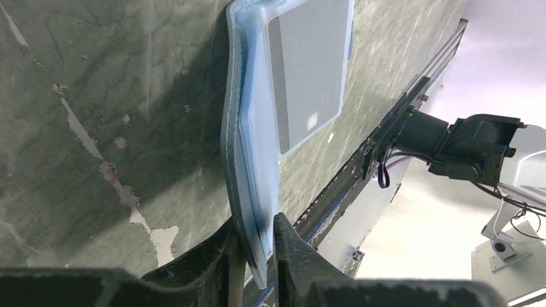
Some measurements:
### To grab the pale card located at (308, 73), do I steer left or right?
From what I can see, right.

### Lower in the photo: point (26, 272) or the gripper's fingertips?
Point (26, 272) is lower in the photo.

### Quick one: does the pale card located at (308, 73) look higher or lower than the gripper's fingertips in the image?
The pale card located at (308, 73) is higher in the image.

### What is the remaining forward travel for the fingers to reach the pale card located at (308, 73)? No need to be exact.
Around 7 cm forward.

